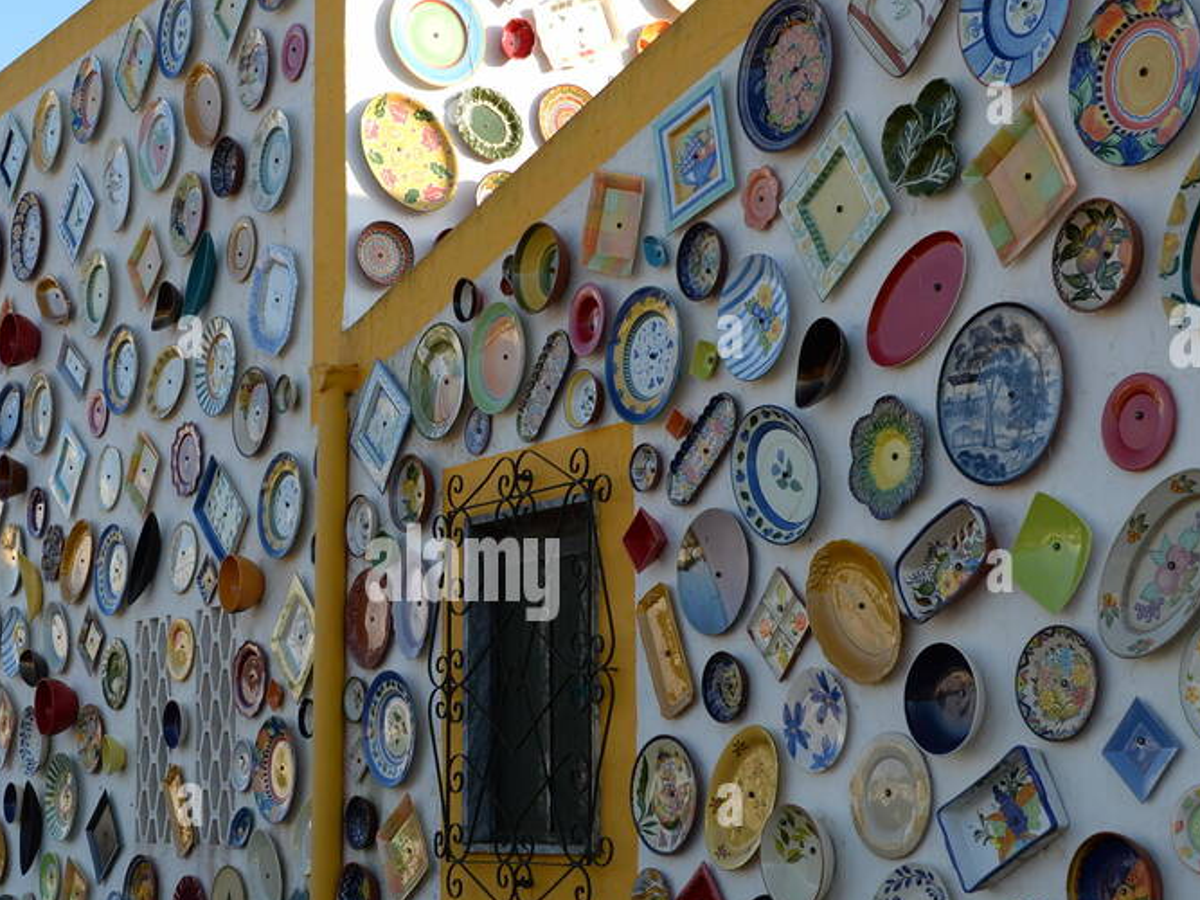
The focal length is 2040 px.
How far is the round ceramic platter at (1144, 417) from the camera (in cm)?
470.3
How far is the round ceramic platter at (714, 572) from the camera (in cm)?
595.7
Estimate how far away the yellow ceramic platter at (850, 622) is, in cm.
544.1
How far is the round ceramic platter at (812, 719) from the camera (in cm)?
554.9
